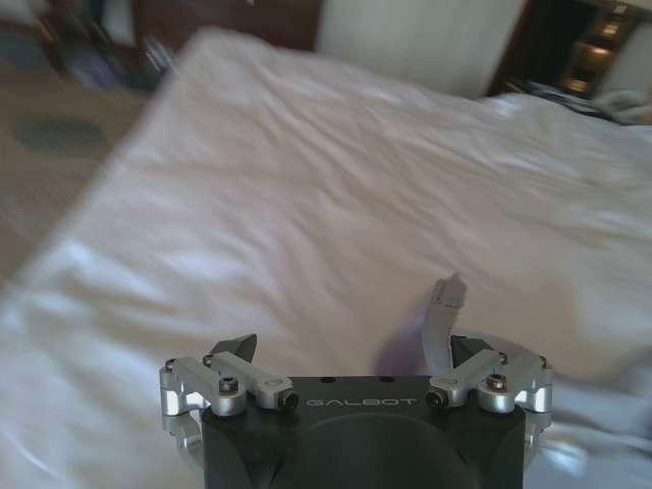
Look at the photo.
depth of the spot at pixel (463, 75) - 11.2 ft
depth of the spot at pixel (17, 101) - 6.6 ft
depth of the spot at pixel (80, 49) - 8.9 ft
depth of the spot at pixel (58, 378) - 1.0 ft
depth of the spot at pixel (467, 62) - 11.0 ft
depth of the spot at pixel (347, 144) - 2.7 ft
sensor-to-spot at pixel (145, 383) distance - 1.0 ft
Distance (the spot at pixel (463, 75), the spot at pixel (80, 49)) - 9.6 ft
